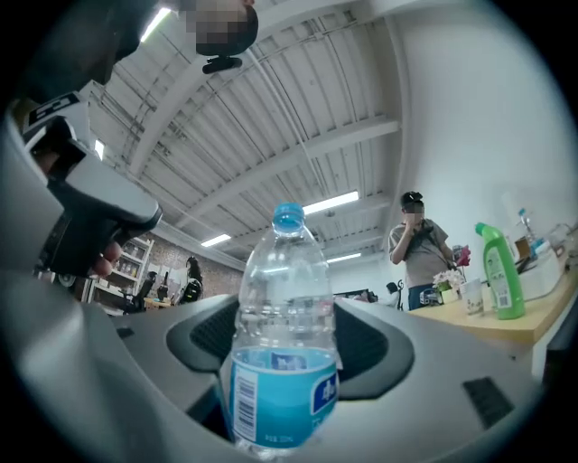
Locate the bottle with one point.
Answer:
(284, 325)

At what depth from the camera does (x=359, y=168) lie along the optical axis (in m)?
2.32

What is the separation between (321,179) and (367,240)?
115.08 inches

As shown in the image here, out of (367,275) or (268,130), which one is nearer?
(268,130)

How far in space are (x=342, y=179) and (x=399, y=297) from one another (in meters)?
2.75

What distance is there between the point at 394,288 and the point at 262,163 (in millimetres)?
3699

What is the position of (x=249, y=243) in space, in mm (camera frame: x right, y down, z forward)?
(-1217, 439, 4135)

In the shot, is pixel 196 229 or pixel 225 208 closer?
pixel 225 208

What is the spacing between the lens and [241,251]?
5061 mm

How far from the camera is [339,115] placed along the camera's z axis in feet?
5.12

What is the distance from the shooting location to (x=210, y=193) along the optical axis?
2783 mm

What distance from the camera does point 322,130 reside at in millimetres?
1764

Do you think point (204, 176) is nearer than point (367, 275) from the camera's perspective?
Yes

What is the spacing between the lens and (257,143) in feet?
6.34

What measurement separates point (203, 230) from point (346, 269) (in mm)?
5446

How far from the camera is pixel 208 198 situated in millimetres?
2733

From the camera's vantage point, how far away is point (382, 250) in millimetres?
4581

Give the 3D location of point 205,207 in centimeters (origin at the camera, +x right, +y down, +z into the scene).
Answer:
(-183.8, -48.8, 271.2)
